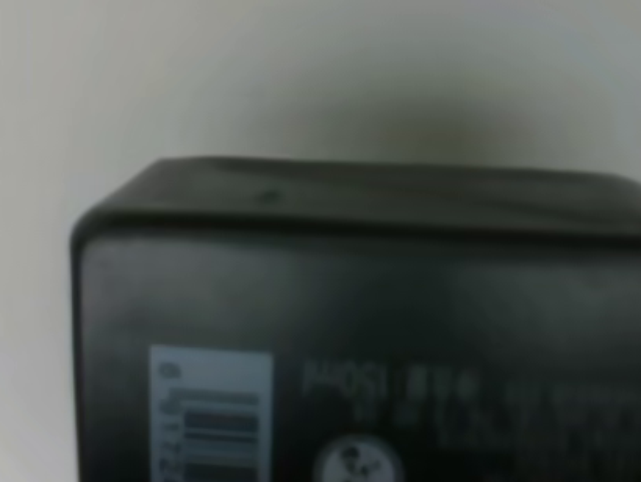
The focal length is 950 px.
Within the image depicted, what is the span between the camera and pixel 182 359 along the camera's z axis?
0.083 m

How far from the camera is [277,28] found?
0.127m

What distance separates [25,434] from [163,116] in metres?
0.053

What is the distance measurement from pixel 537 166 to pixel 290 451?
6.5 centimetres

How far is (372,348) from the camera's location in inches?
3.19

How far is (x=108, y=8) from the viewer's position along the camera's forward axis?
0.126 metres

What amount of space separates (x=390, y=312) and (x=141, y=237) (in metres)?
0.022

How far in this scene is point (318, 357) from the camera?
0.267ft

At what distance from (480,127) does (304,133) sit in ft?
0.080

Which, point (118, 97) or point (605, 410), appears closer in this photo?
point (605, 410)

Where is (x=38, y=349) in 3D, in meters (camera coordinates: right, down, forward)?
(-0.041, 0.016, 0.141)

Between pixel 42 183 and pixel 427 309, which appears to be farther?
pixel 42 183

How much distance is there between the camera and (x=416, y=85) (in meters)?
0.129

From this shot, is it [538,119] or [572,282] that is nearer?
[572,282]

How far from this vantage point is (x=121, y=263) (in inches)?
3.24

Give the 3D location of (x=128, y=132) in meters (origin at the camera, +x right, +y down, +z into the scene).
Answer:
(-0.026, -0.015, 0.131)

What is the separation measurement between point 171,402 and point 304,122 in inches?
2.24

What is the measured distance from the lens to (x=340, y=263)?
0.081m

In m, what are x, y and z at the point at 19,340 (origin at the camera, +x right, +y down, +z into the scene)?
(-0.044, 0.014, 0.140)

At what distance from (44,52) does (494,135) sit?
0.200ft

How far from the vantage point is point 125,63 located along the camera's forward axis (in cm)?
12.8
